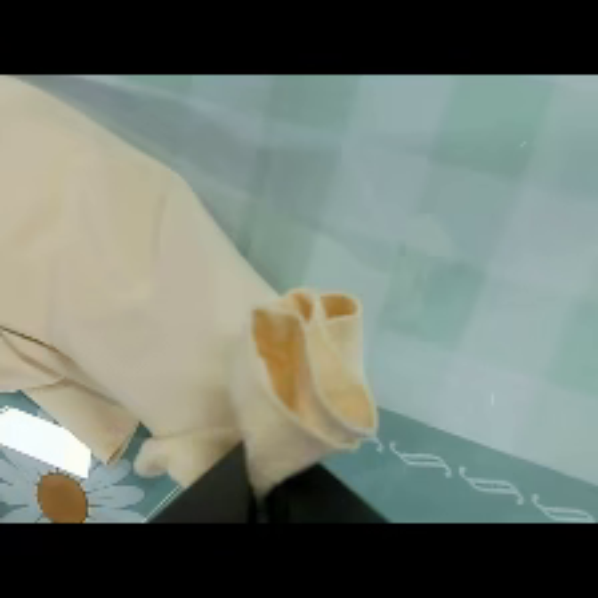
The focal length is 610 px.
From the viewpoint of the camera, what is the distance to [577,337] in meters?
0.28

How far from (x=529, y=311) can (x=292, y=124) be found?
0.466 ft

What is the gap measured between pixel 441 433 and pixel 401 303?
0.07 metres

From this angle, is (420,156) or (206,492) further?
(420,156)

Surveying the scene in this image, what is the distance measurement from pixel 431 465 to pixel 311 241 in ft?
0.44

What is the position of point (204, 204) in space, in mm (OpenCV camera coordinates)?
(-29, -67, 319)

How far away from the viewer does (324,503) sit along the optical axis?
0.464 ft

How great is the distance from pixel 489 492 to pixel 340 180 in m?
0.18

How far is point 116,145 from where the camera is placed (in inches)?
12.41

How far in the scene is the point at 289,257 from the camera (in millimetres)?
312

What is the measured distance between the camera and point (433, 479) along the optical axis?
12.67 inches

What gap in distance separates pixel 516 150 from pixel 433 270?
0.205ft

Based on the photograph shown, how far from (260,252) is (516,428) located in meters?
0.15

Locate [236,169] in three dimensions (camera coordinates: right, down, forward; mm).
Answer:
(-12, -82, 308)

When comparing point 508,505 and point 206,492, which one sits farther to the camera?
point 508,505

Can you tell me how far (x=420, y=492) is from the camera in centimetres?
32.6

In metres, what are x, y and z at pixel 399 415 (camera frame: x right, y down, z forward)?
(0.072, 0.043, 0.318)

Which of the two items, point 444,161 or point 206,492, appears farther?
point 444,161

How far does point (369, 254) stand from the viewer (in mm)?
299

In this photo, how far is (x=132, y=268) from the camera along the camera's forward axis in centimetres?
28.9

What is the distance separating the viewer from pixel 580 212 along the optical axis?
266 mm
